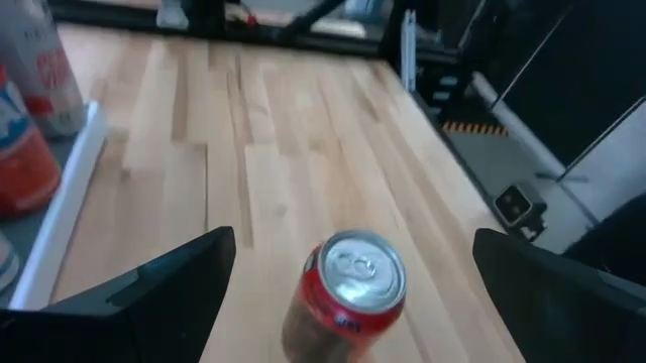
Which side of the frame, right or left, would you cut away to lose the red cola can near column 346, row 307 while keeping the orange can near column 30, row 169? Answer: right
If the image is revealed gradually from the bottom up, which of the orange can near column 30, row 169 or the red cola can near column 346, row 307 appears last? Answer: the orange can
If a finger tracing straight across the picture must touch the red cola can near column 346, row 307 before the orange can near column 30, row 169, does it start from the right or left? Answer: right
